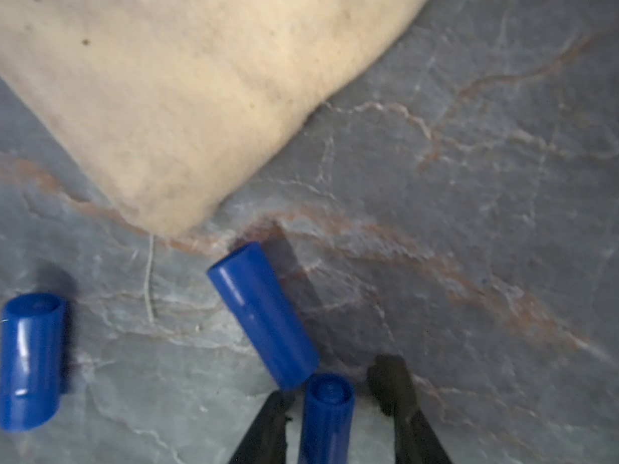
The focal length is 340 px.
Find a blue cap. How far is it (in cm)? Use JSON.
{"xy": [321, 447], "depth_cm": 8.8}
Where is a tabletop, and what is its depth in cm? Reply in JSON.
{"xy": [582, 239], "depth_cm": 8.2}
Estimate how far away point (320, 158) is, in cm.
8.3
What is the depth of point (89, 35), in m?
0.075
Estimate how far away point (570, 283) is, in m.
0.085
